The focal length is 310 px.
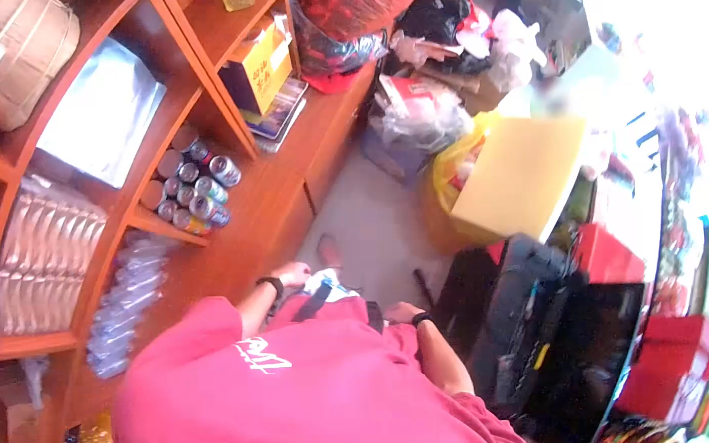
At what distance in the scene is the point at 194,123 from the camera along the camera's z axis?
0.855m

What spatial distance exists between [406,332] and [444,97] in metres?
1.048

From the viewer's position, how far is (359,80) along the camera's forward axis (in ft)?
3.335

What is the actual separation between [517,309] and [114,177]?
0.976 meters

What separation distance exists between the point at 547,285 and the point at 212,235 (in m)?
0.993

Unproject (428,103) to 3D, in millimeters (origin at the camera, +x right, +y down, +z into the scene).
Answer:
(304, -465, 1154)

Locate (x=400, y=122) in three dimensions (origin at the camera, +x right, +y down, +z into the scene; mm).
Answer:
(187, -388, 1175)

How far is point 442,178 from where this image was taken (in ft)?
4.106

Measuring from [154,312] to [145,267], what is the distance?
0.516 ft

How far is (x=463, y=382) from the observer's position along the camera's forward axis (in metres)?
0.509

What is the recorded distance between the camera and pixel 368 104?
1.339m

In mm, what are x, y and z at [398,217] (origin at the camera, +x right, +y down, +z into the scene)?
(308, -24, 2178)

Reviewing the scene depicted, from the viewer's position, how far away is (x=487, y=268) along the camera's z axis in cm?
80.0

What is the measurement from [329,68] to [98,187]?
0.753 m

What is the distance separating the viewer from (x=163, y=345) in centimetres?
28.0

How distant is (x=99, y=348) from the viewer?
0.676 metres

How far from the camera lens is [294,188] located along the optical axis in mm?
919

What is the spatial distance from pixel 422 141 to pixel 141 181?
1.019 meters
